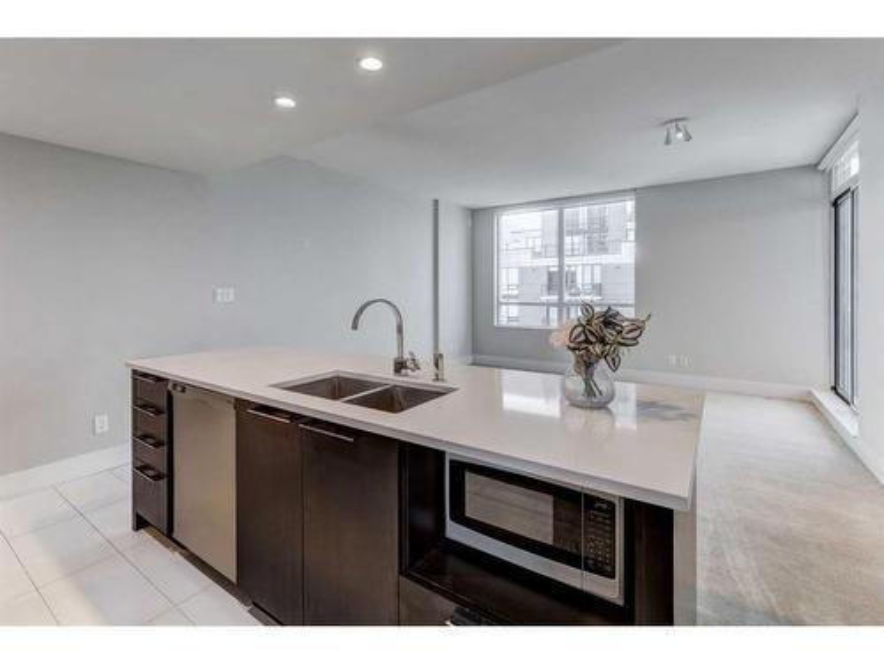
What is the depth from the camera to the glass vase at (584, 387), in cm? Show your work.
Edge pixels: (561, 386), (615, 387)
Real size parallel to the image plane ≈ 17.5 cm
Size in the image = √((615 - 561)² + (387 - 386)²) = 54 px
Focal length ≈ 450 px
Distance from the camera = focal length × real size / size in the image = 450 × 17.5 / 54 = 145.8 cm
